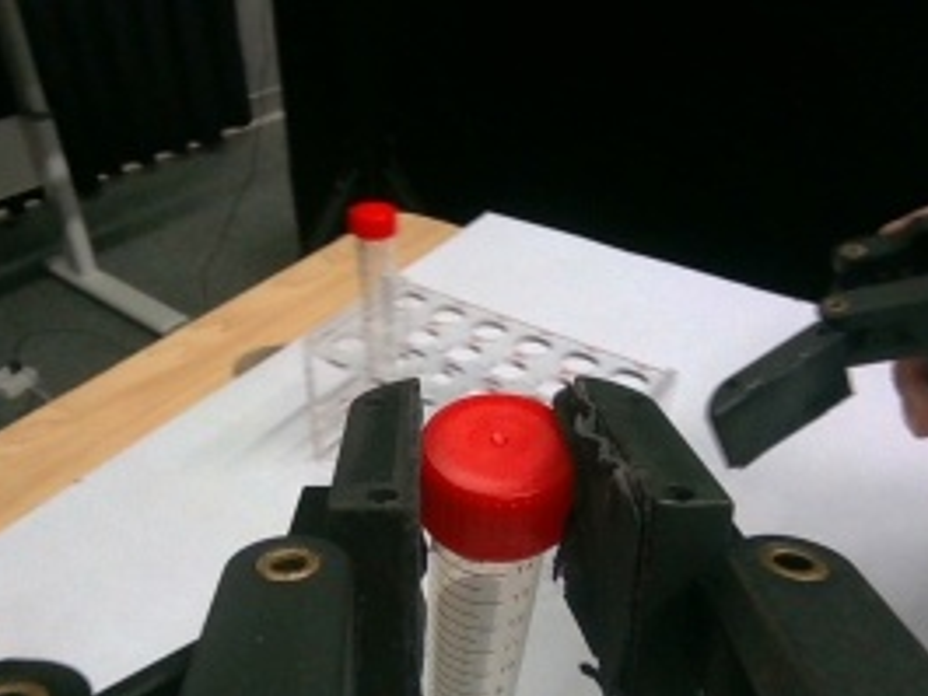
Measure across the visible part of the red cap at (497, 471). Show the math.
Real span: about 1.9 cm
Edges: (497, 396), (497, 557)
Apparent span = 557 - 396 = 161 px
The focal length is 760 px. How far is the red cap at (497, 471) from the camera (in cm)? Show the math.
Distance from the camera = focal length * real span / apparent span = 760 * 1.9 / 161 = 9.0 cm
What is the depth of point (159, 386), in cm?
48.5
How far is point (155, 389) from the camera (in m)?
0.481
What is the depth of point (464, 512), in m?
0.085
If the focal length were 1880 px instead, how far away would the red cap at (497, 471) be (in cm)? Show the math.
Distance from the camera = focal length * real span / apparent span = 1880 * 1.9 / 161 = 22.2 cm
